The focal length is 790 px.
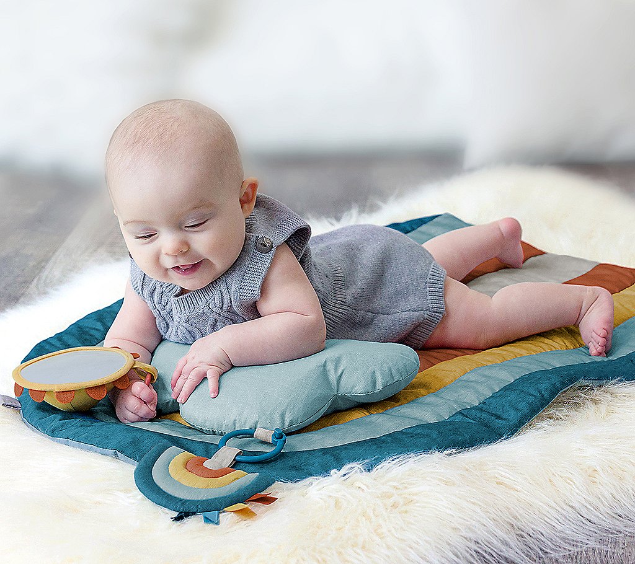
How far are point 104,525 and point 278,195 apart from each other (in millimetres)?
2130

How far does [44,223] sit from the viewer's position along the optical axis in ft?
8.70

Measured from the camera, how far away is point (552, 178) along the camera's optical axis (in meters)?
2.31

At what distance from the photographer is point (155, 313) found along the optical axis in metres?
1.27

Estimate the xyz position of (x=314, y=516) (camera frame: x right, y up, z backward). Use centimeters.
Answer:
(0, -26, -87)

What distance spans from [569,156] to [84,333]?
2032 mm

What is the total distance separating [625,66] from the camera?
2941mm

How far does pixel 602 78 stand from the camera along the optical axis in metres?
2.94

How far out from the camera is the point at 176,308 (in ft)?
4.02

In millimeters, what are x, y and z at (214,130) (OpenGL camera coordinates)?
(-141, 207, -1078)

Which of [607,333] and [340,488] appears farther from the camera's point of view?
[607,333]

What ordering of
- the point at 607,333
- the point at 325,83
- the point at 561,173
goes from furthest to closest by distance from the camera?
1. the point at 325,83
2. the point at 561,173
3. the point at 607,333

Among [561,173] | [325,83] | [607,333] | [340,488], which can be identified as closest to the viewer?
[340,488]

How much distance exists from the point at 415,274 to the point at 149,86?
1806 millimetres

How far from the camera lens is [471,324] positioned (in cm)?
139

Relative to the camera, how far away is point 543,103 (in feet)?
9.67

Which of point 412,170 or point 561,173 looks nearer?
point 561,173

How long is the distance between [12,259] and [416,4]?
1720 mm

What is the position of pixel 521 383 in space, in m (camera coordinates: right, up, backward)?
(0.31, -0.15, -1.19)

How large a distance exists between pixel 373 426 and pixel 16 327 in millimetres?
889

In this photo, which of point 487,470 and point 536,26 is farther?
point 536,26

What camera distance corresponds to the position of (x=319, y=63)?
9.65ft

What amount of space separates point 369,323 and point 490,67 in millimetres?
1919
